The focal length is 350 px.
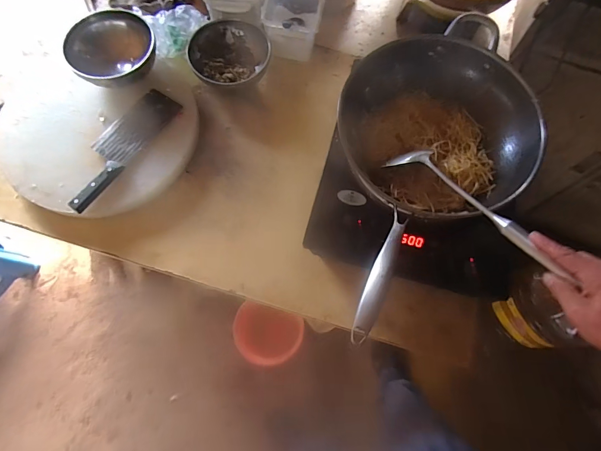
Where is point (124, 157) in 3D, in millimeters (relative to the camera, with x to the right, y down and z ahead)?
(-342, -133, 676)

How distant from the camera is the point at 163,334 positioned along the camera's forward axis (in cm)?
137.7

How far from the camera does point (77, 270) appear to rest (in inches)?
58.19

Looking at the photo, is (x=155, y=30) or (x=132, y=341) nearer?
(x=155, y=30)

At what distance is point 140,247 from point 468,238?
0.582 m

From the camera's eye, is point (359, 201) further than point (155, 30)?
No

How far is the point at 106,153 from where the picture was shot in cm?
67.3

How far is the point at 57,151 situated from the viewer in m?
0.683

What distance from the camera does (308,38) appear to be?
0.737 meters

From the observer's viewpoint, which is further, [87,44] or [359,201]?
[87,44]

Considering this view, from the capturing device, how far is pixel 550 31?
0.767 metres

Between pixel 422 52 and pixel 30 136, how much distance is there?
77.3 centimetres

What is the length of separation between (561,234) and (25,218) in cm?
171.4

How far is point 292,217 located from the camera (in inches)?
27.52

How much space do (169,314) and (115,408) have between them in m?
0.387

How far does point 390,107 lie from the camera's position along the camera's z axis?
65.6 centimetres

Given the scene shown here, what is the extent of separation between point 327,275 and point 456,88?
0.423m

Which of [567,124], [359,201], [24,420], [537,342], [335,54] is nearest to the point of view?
[359,201]

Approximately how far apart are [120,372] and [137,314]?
0.220 metres

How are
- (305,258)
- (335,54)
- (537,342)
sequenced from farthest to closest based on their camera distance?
1. (537,342)
2. (335,54)
3. (305,258)

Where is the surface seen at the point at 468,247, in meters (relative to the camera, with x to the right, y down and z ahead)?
(0.272, 0.036, 0.564)

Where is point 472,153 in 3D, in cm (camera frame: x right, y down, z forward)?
(30.4, -12.7, 61.2)

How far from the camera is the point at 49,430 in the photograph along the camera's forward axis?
4.213 feet
